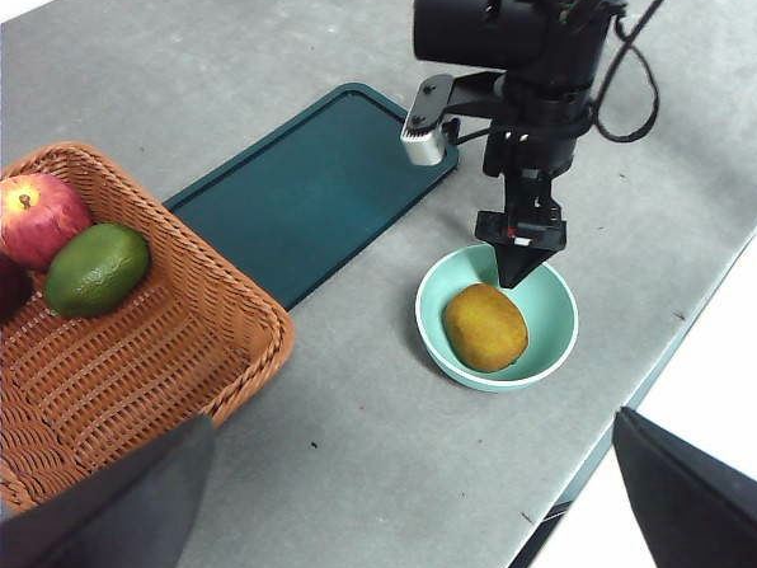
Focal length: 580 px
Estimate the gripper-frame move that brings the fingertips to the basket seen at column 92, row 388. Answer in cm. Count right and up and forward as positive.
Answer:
-24.1, -14.9, 27.2
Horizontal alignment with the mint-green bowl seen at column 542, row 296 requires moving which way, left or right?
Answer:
right
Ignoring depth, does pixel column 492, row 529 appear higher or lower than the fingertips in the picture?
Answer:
lower
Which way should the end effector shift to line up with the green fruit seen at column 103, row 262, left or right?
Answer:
left
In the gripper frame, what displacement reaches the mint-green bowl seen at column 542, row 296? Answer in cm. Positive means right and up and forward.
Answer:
10.2, -10.0, 33.1
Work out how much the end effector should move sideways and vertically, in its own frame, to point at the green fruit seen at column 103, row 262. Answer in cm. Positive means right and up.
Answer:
-23.3, -6.2
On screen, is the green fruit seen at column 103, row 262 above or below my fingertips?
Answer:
above
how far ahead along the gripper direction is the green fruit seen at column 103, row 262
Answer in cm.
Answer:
30.4
